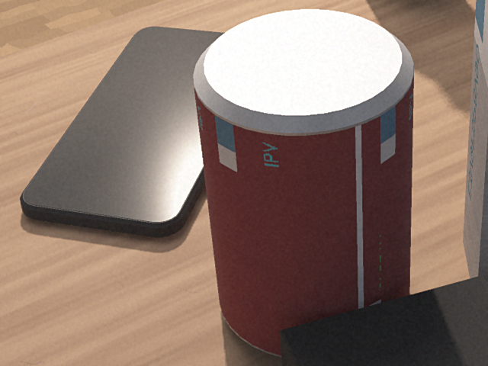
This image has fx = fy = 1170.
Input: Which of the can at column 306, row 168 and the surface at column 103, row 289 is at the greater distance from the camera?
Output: The surface at column 103, row 289.
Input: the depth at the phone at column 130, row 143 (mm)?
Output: 535 mm.
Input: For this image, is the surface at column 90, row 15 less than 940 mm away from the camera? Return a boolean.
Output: False
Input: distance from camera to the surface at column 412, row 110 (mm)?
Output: 391 mm.
